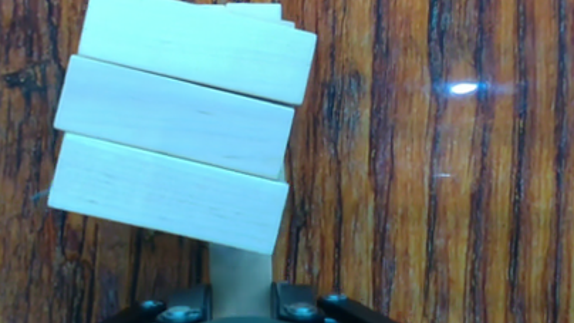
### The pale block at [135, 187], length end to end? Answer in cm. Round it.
My estimate is 8 cm.

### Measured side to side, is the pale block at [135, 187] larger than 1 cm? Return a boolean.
True

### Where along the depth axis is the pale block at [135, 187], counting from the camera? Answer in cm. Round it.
The camera is 21 cm from the pale block at [135, 187].

